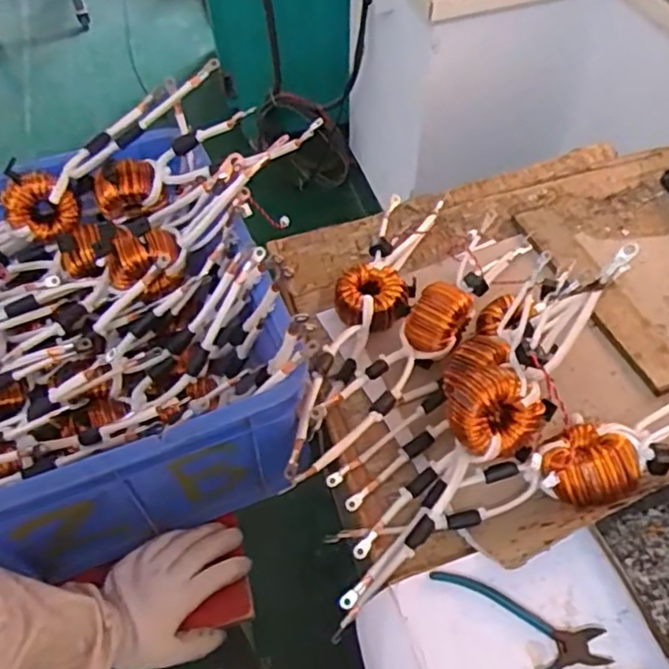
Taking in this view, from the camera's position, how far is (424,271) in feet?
2.615

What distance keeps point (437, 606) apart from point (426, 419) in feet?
0.611

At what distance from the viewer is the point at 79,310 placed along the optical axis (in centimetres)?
67.0

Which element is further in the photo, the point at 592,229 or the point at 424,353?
the point at 592,229

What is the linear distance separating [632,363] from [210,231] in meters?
0.482

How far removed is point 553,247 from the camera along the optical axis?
78.9 cm

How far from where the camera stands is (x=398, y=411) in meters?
0.674

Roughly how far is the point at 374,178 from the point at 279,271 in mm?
1420

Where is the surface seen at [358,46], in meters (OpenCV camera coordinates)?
(0.058, -0.690, 1.497)

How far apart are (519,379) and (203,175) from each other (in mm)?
404

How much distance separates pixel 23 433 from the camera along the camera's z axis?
1.932 feet

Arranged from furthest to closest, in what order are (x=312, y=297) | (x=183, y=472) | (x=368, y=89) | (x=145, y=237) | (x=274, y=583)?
(x=368, y=89) → (x=274, y=583) → (x=312, y=297) → (x=145, y=237) → (x=183, y=472)

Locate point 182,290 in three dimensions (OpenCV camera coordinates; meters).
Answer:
(-0.163, -0.047, 0.666)

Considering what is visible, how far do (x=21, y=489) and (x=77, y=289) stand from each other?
27.5 centimetres

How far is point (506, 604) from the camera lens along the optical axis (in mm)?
532

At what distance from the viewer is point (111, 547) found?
0.622 meters

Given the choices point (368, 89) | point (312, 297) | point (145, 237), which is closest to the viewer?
point (145, 237)

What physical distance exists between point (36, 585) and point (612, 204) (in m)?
0.810

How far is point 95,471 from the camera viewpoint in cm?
49.1

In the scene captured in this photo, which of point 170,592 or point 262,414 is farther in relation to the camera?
point 170,592

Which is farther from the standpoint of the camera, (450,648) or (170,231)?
(170,231)

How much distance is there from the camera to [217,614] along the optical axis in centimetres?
59.8

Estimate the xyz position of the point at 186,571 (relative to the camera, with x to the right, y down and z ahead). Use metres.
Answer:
(-0.145, 0.232, 0.604)
